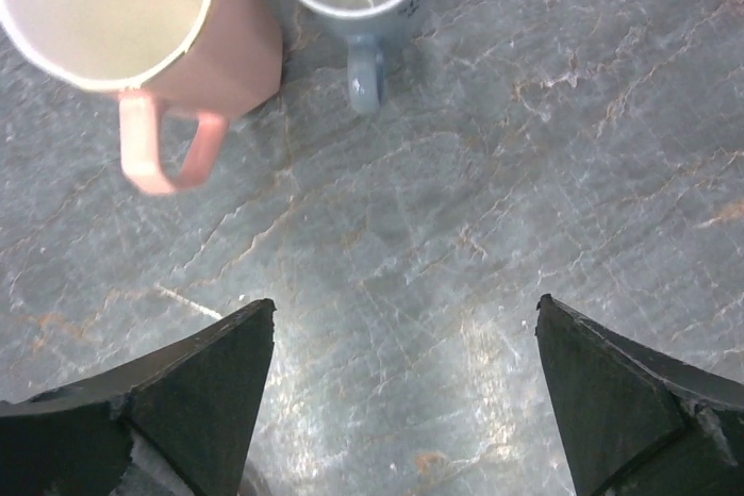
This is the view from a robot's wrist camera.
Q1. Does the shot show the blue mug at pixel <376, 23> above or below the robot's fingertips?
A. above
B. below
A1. A

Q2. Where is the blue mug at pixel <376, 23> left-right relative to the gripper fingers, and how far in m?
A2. Left 0.012 m.

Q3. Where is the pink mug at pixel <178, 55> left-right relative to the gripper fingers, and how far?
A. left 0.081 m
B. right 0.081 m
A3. A

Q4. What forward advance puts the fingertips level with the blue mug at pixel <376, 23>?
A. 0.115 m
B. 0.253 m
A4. A

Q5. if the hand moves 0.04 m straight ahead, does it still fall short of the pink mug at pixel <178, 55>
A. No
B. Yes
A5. B

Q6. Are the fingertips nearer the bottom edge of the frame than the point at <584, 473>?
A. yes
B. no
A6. B

